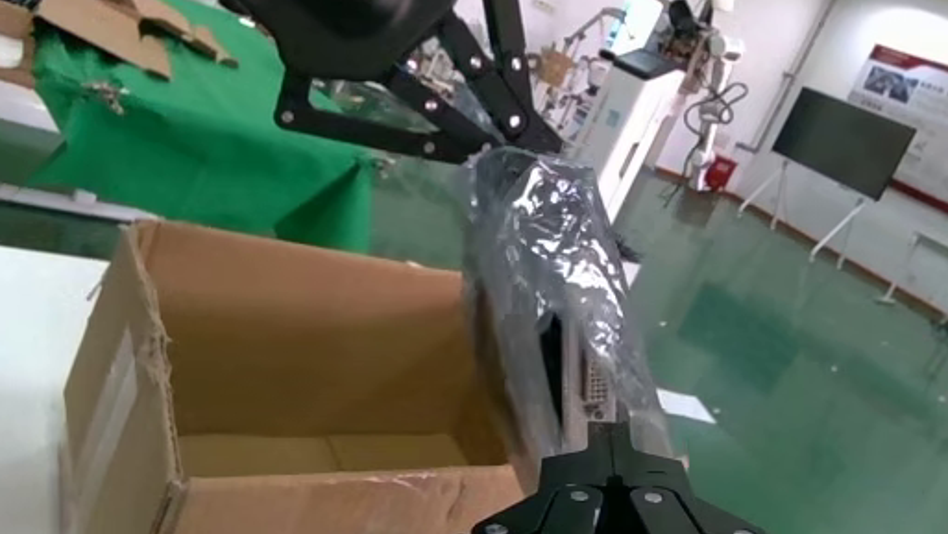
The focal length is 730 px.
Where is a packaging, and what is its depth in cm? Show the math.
Pixel: (560, 355)
Edges: (473, 333), (626, 290)
Size in the image = √((626 - 473)² + (333 - 290)²) = 159 px
True size ≈ 4.6 cm
Depth = focal length · true size / size in the image = 730 · 4.6 / 159 = 21.1 cm
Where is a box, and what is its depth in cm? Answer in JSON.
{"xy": [281, 435], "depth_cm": 57.5}
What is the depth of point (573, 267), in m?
0.21
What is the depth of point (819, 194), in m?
7.04
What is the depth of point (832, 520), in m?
2.46
